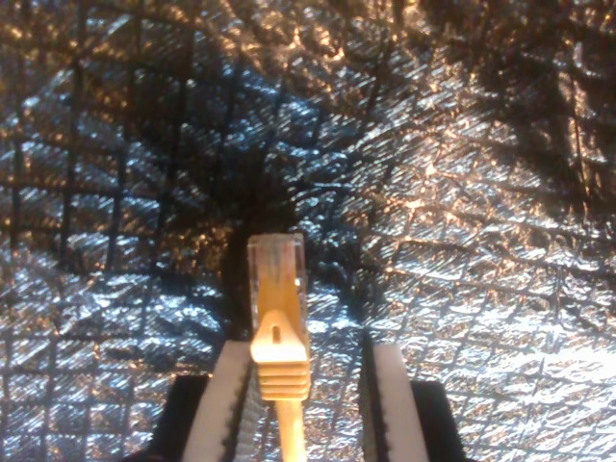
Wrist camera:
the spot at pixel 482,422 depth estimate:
16.5 centimeters
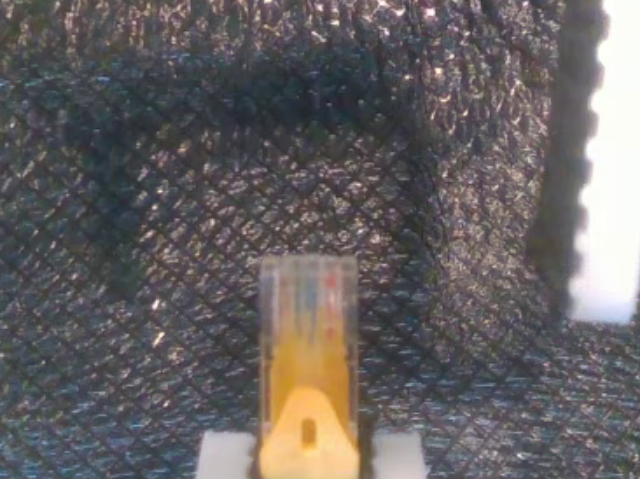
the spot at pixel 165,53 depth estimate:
42.0 centimeters
